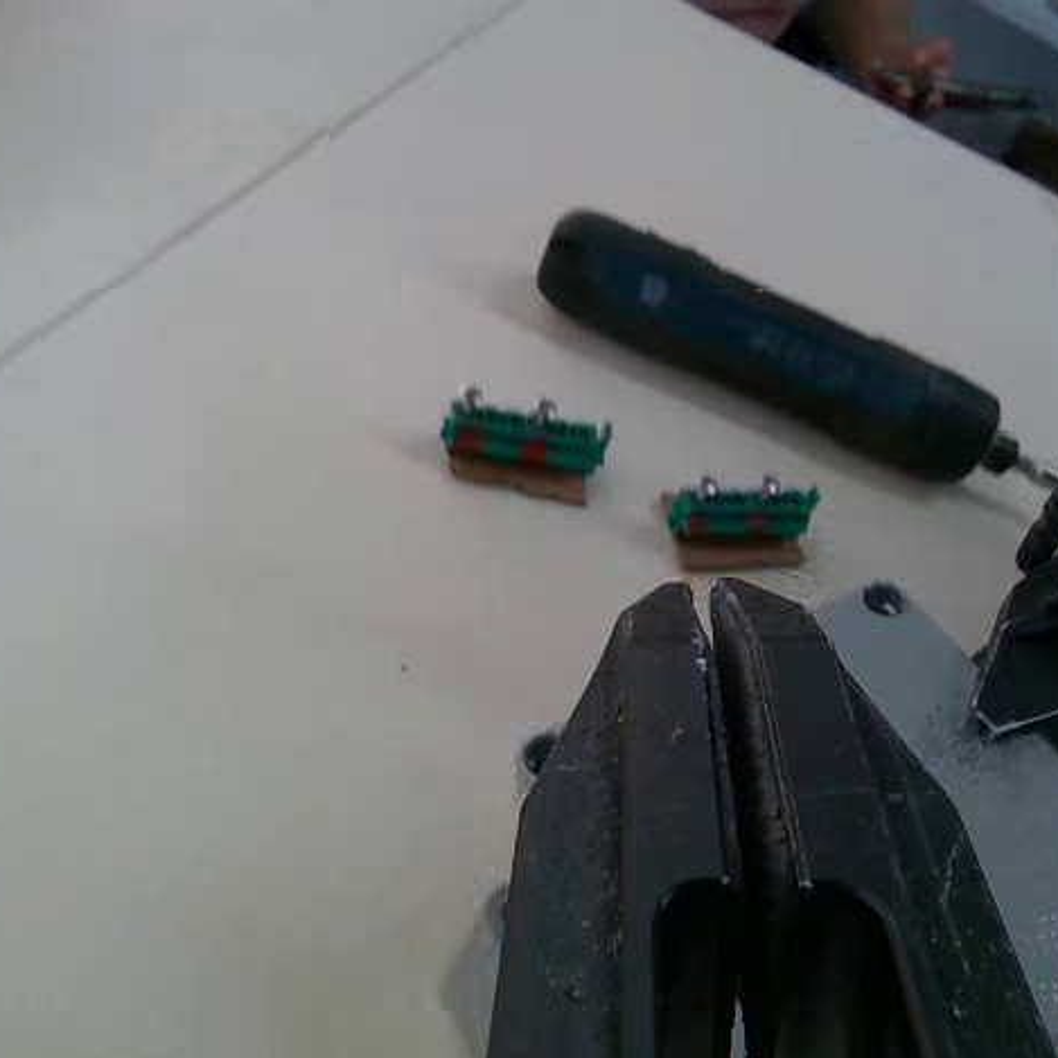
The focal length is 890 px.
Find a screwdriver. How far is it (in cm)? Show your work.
Position in the image: (646, 292)
Edges: (783, 406), (823, 316)
Apparent size = √((823 - 783)² + (406 - 316)²) = 98 px
Actual size ≈ 3.4 cm
Distance from the camera = focal length × actual size / apparent size = 890 × 3.4 / 98 = 30.9 cm
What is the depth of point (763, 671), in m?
0.074
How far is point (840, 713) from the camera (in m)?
0.069
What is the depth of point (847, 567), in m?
0.290
